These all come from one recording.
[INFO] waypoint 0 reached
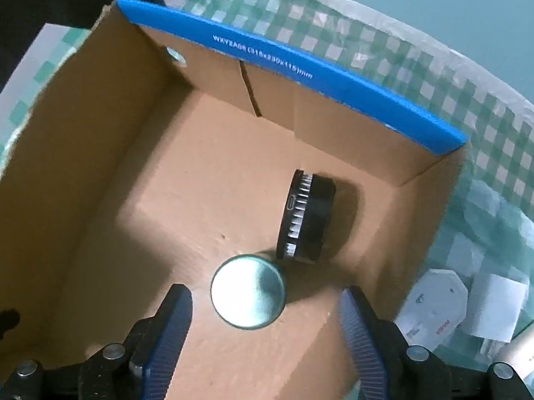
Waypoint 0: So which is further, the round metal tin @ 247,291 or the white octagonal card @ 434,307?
The white octagonal card.

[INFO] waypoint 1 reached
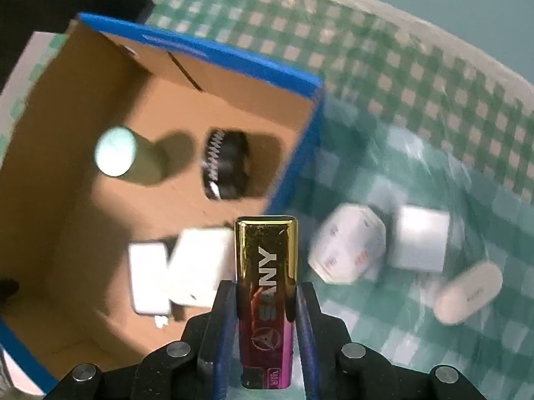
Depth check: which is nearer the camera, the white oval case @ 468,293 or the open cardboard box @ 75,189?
The white oval case.

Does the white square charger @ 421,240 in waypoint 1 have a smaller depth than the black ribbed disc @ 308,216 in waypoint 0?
Nope.

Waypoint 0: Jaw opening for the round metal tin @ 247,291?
4.3 centimetres.

